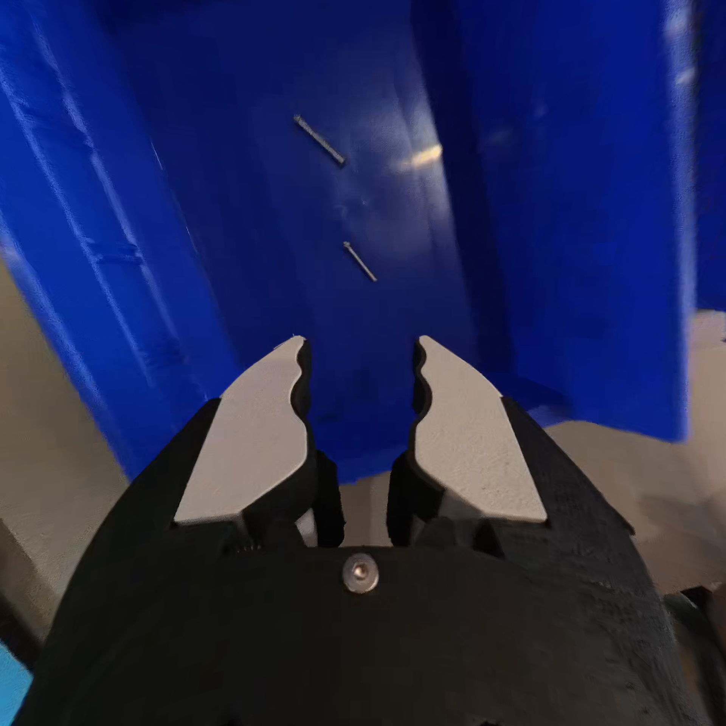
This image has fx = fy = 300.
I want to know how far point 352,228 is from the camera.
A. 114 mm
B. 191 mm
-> B.
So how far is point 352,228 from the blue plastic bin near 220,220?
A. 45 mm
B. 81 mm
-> B.
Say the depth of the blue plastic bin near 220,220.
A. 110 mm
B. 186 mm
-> B.
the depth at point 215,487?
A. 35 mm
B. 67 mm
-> B.
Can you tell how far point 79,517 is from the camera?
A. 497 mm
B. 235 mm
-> B.
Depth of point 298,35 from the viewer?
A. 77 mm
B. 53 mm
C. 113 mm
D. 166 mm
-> D.
